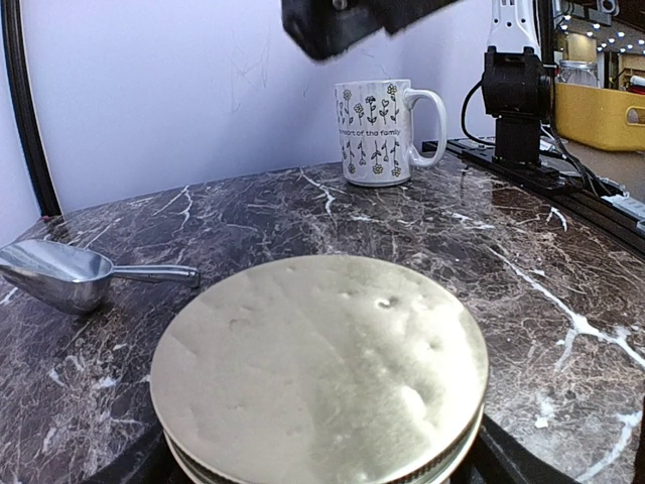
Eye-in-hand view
Which is the far one, the flat round gold metal lid at (320, 373) or the shiny metal scoop at (55, 272)?
(A) the flat round gold metal lid
(B) the shiny metal scoop
B
Which is the far one, the spot at (548, 409) or the spot at (72, 357)?
(A) the spot at (548, 409)
(B) the spot at (72, 357)
B
Which is the far one, the spot at (521, 178) or the spot at (357, 223)?
(A) the spot at (521, 178)
(B) the spot at (357, 223)
A
Which is the far one, the spot at (492, 78) or the spot at (197, 346)?
(A) the spot at (492, 78)
(B) the spot at (197, 346)
A
